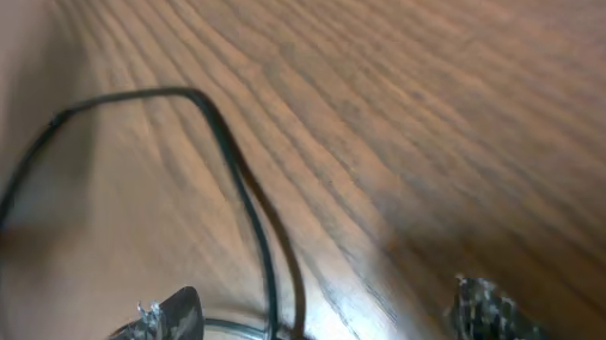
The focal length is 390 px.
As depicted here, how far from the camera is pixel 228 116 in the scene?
0.19 m

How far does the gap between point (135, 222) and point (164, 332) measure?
0.462 feet

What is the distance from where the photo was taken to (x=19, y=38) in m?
0.33

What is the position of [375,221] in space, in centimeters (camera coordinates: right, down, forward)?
(2.6, 1.8, 13.7)

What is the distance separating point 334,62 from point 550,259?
4.19 inches

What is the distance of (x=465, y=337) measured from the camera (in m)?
0.09

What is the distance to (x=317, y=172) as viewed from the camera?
154 mm

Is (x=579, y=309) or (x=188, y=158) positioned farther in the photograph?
(x=188, y=158)

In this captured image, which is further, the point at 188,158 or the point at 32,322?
the point at 32,322

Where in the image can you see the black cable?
(267,270)

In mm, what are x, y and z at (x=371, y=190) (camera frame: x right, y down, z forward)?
(25, 7, 141)

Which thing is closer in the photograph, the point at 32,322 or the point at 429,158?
the point at 429,158

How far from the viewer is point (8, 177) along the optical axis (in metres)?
0.28

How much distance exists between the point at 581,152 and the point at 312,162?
3.56 inches

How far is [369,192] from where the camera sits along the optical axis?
14.1 centimetres

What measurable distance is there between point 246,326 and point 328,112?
0.303 feet

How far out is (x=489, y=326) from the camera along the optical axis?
0.07 m

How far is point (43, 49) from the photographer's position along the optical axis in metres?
0.30
